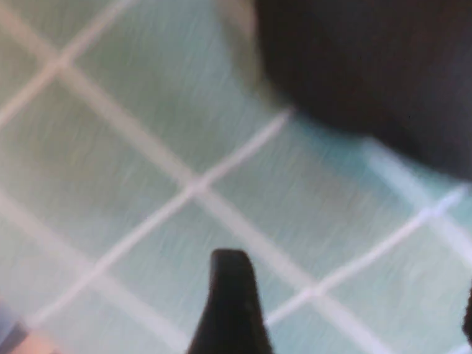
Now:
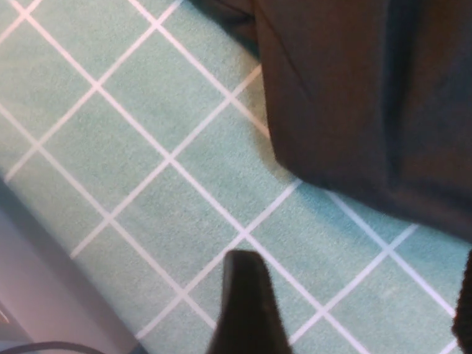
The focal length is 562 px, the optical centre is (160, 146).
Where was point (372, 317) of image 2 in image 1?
[385, 300]
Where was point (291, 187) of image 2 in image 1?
[283, 117]
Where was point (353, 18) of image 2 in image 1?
out of view
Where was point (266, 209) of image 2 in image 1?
[235, 151]
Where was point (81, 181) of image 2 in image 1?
out of view
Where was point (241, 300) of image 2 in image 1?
on the gripper
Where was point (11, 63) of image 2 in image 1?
out of view
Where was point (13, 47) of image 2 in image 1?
out of view
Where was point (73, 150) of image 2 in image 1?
out of view
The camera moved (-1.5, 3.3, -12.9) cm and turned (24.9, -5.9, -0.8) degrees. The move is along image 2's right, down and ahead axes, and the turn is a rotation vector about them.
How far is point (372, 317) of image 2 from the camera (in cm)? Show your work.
In image 1: (385, 300)
Lens distortion: small
Corrected for the turn = (385, 300) rotated by (-24.9, 5.9, 0.8) degrees = (526, 648)
Disparity in y = 648 - 317 = 331 px
Pixels from centre = 648 - 146 = 502 px
Depth = (focal length · move down - pixels from centre · move ahead) / disparity = (562 · 3.3 - 502 · (-12.9)) / 331 = (1854.6 - (-6475.8)) / 331 = 8330.4 / 331 = 25.2 cm
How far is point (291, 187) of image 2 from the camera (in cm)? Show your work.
In image 1: (283, 117)
Lens distortion: small
Corrected for the turn = (283, 117) rotated by (-24.9, 5.9, 0.8) degrees = (357, 378)
Disparity in y = 378 - 187 = 191 px
Pixels from centre = 378 - 146 = 232 px
Depth = (focal length · move down - pixels from centre · move ahead) / disparity = (562 · 3.3 - 232 · (-12.9)) / 191 = (1854.6 - (-2992.8)) / 191 = 4847.4 / 191 = 25.4 cm
